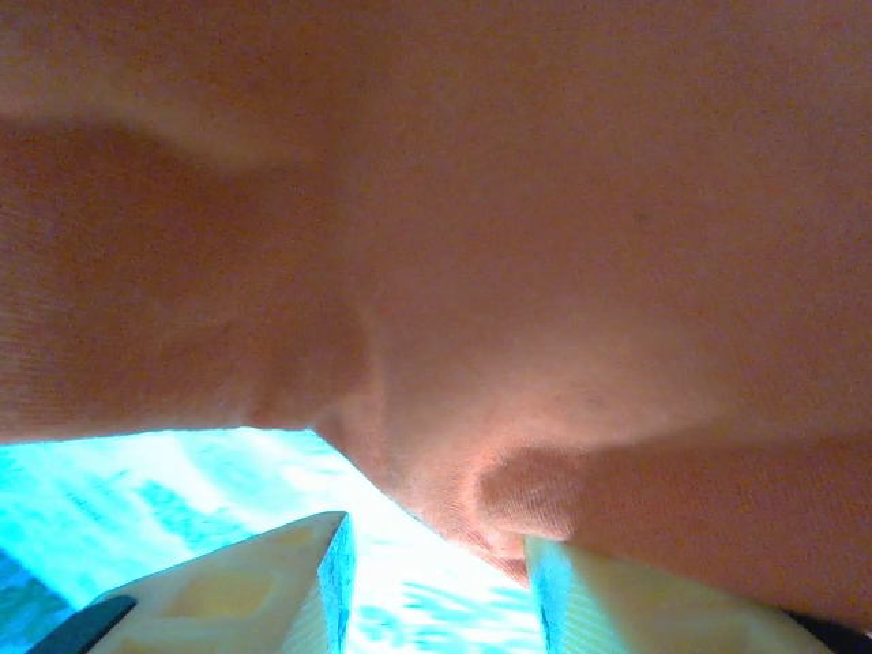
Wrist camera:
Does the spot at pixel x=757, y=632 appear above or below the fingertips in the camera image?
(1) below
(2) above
1
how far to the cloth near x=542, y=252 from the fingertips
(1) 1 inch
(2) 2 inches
2
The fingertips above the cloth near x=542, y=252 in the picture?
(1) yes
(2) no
2
